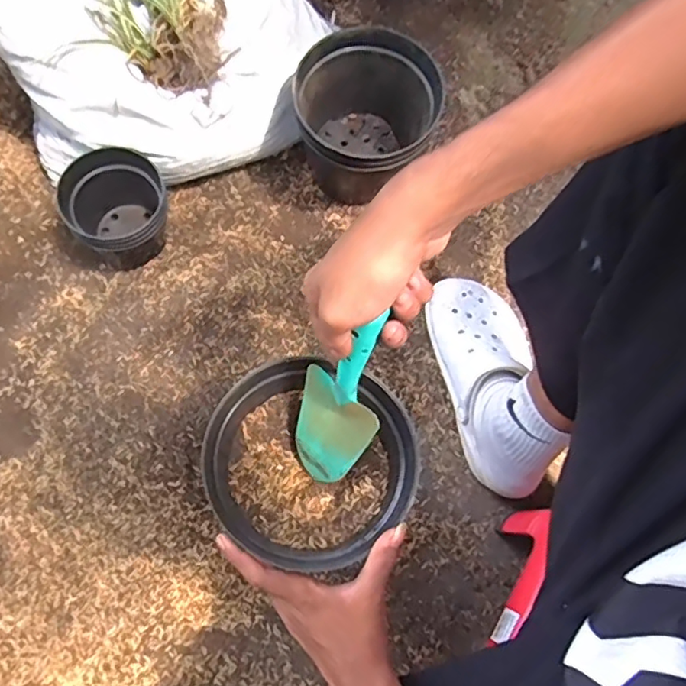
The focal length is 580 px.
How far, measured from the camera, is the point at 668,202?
391mm

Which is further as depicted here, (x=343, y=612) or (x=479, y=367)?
(x=479, y=367)

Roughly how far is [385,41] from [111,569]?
0.704m

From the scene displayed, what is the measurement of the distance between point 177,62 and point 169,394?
38.0 centimetres

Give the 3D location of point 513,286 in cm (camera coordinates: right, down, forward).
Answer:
(16.3, -5.4, 57.5)

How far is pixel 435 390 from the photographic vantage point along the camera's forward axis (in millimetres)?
753

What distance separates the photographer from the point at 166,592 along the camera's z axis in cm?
64.3

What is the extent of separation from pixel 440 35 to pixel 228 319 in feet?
1.851

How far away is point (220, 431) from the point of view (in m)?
0.489

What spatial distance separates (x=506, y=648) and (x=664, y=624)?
0.134m

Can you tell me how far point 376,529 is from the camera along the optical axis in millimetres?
488

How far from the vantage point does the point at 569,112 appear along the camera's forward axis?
0.987ft

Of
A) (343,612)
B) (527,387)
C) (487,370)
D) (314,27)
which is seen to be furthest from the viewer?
(314,27)

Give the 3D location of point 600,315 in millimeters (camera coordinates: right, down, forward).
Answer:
(198, -20, 466)

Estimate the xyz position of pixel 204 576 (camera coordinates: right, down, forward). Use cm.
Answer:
(-16.1, 27.1, 64.7)

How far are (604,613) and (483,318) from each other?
1.358 feet

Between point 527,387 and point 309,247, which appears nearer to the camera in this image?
point 527,387

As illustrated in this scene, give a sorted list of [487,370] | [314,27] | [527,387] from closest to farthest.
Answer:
1. [527,387]
2. [487,370]
3. [314,27]

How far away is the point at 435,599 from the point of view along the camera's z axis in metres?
0.681

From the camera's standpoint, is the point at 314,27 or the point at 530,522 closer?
the point at 530,522

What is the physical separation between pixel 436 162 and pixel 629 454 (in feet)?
0.926

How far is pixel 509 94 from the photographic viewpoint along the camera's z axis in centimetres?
89.1

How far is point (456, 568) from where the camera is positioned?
0.694 m
